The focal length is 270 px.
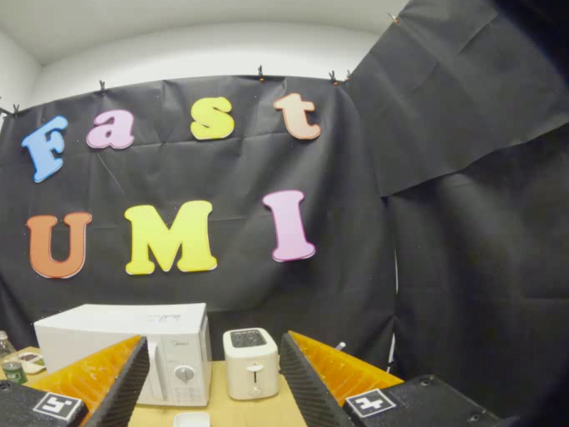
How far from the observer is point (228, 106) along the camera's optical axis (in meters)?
1.134

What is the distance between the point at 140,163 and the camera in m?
0.983

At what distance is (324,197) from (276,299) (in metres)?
0.496

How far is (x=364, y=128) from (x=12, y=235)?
68.75 inches

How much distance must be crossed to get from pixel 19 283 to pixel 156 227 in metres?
0.716

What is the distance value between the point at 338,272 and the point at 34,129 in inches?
65.35

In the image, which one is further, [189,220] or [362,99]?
[362,99]

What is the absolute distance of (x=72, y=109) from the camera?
0.939 meters

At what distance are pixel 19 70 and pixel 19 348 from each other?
2.473 metres

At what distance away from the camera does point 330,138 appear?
1.173 meters

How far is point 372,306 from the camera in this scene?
103.0 centimetres

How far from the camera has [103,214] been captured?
2.923 ft

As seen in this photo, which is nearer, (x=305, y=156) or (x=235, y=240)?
(x=235, y=240)

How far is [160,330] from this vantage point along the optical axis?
1.552 ft

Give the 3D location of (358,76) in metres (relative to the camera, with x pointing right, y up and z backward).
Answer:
(0.431, 0.775, -1.171)

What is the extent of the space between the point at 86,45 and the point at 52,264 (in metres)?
2.303

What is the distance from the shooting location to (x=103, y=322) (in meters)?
0.486

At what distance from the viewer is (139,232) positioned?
3.025ft

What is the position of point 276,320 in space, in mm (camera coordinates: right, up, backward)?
(-10, -461, -954)

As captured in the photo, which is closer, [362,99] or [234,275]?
[234,275]

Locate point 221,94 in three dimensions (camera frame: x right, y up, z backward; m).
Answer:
(-0.259, 0.655, -1.150)
